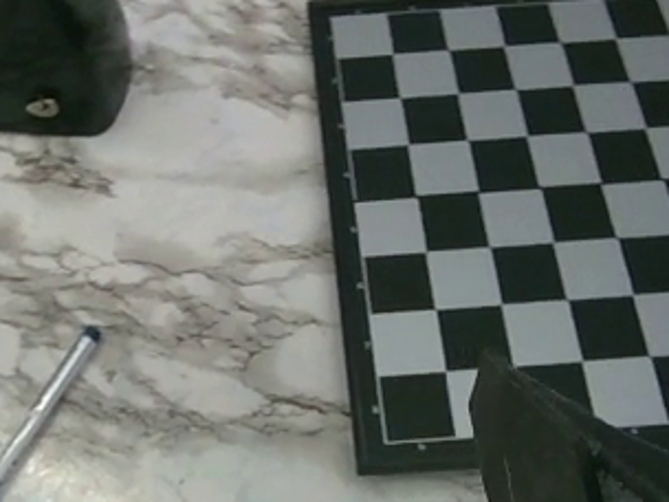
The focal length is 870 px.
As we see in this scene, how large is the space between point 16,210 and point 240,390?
0.602 ft

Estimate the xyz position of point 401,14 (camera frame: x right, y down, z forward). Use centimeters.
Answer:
(4.3, -15.5, 57.6)

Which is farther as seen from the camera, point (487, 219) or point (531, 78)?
point (531, 78)

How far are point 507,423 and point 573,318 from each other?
356 mm

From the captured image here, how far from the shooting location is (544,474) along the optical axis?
0.11 meters

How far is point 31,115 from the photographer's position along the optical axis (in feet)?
1.73

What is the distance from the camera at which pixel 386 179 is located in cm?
51.2

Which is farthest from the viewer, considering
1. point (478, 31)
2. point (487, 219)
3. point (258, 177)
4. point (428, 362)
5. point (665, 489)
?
point (478, 31)

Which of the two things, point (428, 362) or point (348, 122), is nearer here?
point (428, 362)

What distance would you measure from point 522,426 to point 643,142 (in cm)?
44.5

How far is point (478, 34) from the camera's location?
569 millimetres

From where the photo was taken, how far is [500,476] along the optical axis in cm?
13.5

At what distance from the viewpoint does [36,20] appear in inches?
18.45

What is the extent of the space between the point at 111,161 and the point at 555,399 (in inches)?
17.97

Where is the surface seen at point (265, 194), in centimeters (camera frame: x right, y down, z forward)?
(-4.3, -3.4, 52.9)

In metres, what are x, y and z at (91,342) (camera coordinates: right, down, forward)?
(-0.137, 0.051, 0.476)

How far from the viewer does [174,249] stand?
50.9cm

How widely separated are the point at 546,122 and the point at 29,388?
34.1 centimetres

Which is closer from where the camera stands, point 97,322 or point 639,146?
point 97,322

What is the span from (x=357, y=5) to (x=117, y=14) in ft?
0.52

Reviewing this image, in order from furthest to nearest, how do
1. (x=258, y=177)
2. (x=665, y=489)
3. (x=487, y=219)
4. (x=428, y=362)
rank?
(x=258, y=177) > (x=487, y=219) > (x=428, y=362) > (x=665, y=489)

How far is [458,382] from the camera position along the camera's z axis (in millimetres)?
453

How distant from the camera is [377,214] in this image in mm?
500
